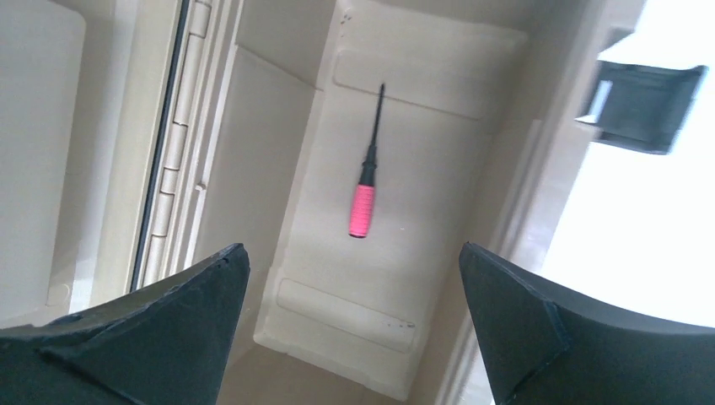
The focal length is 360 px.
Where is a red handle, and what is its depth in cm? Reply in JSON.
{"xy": [363, 202], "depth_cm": 37.5}
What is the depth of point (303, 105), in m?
0.37
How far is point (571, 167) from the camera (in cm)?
19.8
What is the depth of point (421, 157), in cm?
37.6
